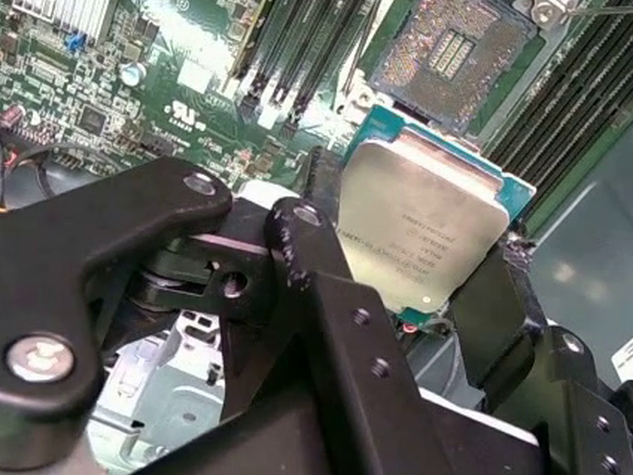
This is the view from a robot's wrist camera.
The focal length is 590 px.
Tell me how far into the scene point (247, 419) sits, measured from the camera. I need it in meters.
=> around 0.071 metres
Please give distance of point (435, 155) from point (54, 143). I need it in meters.
=> around 0.229 metres
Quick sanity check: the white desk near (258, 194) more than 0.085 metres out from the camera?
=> I can't see the white desk here.
Which one is farther, camera-wise: the cpu near (416, 224) or point (236, 447)?
=> the cpu near (416, 224)
